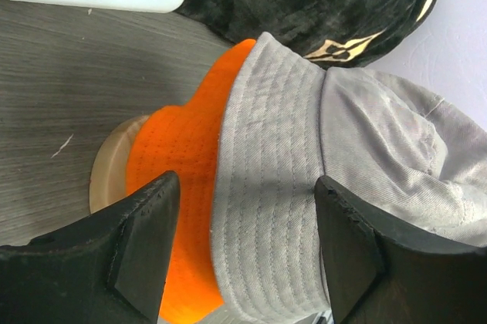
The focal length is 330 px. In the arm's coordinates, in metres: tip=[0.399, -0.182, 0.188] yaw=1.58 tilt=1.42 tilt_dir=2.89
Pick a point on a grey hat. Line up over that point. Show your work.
Grey hat: pixel (352, 125)
Going straight down, the gripper lands at: (224, 184)
Gap right in the image ~ 0.039 m
Gap up in the image ~ 0.034 m
Image right, in the arm's axes = (cos(yaw), sin(yaw)) = (cos(1.58), sin(1.58)) = (-0.009, 1.000)
Image up, in the arm's axes = (-sin(yaw), cos(yaw)) = (-1.000, -0.009)
Move = gap right * image right + gap up * image up = 0.039 * (-0.009, 1.000) + 0.034 * (-1.000, -0.009) = (-0.034, 0.039) m
Target = tip + move = (0.399, -0.182) + (-0.034, 0.039) = (0.365, -0.143) m
Length of the move = sqrt((-0.034)**2 + 0.039**2) = 0.052 m
Lined up before moving (within 0.02 m)? 0.052 >= 0.02, so no
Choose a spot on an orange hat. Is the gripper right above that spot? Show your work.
Orange hat: pixel (177, 139)
Going straight down, the gripper lands at: (224, 184)
Gap right in the image ~ -0.002 m
Gap up in the image ~ 0.028 m
Image right, in the arm's axes = (cos(yaw), sin(yaw)) = (cos(1.58), sin(1.58)) = (-0.009, 1.000)
Image up, in the arm's axes = (-sin(yaw), cos(yaw)) = (-1.000, -0.009)
Move = gap right * image right + gap up * image up = -0.002 * (-0.009, 1.000) + 0.028 * (-1.000, -0.009) = (-0.028, -0.002) m
Target = tip + move = (0.399, -0.182) + (-0.028, -0.002) = (0.371, -0.184) m
Length of the move = sqrt((-0.028)**2 + (-0.002)**2) = 0.028 m
Lined up (within 0.02 m)? 0.028 >= 0.02, so no
